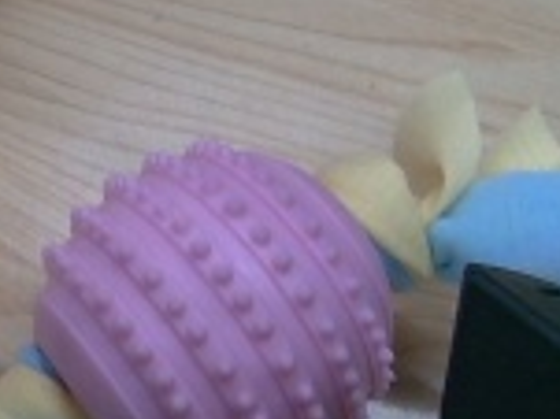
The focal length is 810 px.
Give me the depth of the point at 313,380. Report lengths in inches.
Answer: Approximately 4.6 in.
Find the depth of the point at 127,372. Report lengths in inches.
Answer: Approximately 4.3 in.
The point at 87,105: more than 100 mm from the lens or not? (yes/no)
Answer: Yes.
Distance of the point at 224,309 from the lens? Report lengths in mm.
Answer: Approximately 110 mm.
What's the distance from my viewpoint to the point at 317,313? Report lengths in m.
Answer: Approximately 0.115 m.
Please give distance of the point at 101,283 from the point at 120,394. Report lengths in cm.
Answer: Approximately 1.6 cm.
